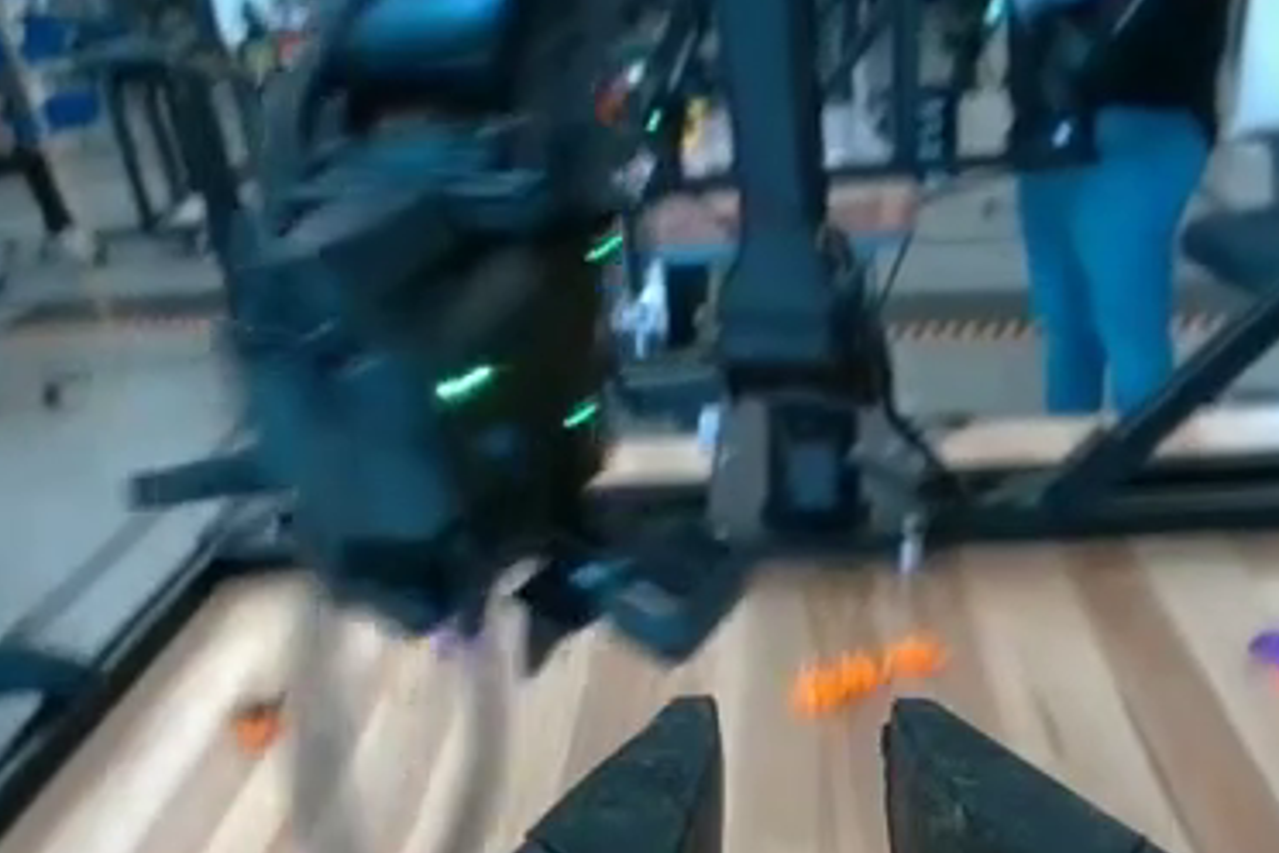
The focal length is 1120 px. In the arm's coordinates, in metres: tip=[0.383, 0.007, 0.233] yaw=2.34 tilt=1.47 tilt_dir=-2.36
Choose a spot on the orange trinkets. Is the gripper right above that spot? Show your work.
Orange trinkets: pixel (875, 665)
Spot straight below the gripper: below the image
Offset right in the image: about 0.048 m
Offset up in the image: about 0.382 m
Image right, in the arm's axes = (cos(yaw), sin(yaw)) = (cos(2.34), sin(2.34)) = (-0.696, 0.718)
Image up, in the arm's axes = (-sin(yaw), cos(yaw)) = (-0.718, -0.696)
Move = offset right * image right + offset up * image up = 0.048 * (-0.696, 0.718) + 0.382 * (-0.718, -0.696) = (-0.308, -0.231) m
New position = tip + move = (0.383, 0.007) + (-0.308, -0.231) = (0.075, -0.224) m
Length of the move = sqrt((-0.308)^2 + (-0.231)^2) = 0.385 m
Lined up (within 0.02 m)? 0.385 >= 0.02, so no
